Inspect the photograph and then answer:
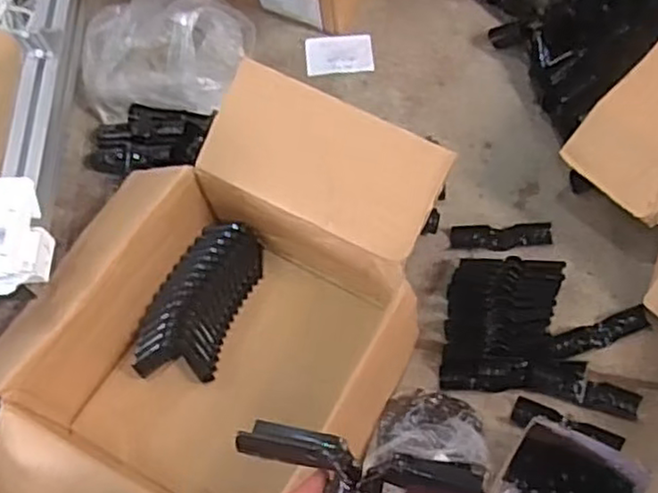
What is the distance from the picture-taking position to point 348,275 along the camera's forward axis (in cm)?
81.5

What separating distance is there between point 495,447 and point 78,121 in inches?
28.29

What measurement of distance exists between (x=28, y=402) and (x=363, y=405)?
33.7 cm

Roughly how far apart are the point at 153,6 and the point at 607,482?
0.86m

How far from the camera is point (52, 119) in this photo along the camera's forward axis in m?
0.84

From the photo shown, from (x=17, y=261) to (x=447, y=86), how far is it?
0.61 metres

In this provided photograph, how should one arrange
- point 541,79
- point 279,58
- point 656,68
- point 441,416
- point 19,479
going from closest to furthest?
point 19,479 < point 441,416 < point 656,68 < point 541,79 < point 279,58

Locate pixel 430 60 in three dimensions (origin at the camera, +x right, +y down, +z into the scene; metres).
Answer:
(0.155, -0.274, 1.042)

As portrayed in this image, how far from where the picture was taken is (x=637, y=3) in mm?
996

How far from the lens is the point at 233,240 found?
86.8 centimetres

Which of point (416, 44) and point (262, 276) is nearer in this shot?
point (262, 276)

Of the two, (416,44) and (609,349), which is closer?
(609,349)

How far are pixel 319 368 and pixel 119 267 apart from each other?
243mm

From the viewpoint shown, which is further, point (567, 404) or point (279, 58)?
point (279, 58)

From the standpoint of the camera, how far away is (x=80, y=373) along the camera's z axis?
2.567 ft

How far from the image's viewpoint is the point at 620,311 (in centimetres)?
79.6

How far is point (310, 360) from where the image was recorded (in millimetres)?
803

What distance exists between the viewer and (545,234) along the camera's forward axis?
33.92 inches

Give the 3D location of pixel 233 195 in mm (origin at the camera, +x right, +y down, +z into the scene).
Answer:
(-107, -56, 825)

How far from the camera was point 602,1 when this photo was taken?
1.00 m

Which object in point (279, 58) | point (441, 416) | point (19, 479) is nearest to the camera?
point (19, 479)

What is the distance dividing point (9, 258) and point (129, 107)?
0.37 metres

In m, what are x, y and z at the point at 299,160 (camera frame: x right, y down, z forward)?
(-0.029, -0.092, 0.778)
